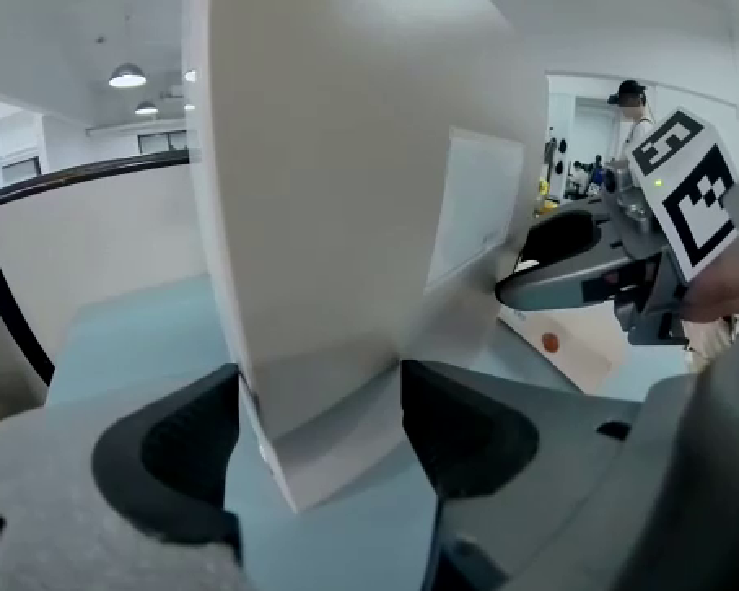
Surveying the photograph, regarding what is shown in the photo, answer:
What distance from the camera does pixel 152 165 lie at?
0.282 metres

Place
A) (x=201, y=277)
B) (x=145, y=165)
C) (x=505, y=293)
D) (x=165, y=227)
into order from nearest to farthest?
(x=505, y=293)
(x=145, y=165)
(x=165, y=227)
(x=201, y=277)

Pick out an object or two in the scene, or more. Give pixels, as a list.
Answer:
- box [334, 157]

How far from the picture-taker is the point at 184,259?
404 millimetres

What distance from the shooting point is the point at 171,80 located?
9.423 ft

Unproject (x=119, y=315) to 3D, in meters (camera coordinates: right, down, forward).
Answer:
(-0.437, 0.061, 0.306)

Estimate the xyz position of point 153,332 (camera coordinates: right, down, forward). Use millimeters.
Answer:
(-338, 79, 306)

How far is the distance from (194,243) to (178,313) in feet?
0.494

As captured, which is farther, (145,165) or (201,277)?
(201,277)

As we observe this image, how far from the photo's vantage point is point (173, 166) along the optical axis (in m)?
0.302

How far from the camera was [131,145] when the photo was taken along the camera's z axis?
3.547m

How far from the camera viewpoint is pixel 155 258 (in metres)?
0.361

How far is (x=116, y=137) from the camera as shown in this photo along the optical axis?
3.135 meters

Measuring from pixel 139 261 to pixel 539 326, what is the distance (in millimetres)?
692

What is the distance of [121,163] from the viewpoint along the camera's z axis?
25.1 centimetres

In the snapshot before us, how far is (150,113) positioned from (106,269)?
6.664 m

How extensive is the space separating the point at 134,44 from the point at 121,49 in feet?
0.814

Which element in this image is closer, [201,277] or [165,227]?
[165,227]
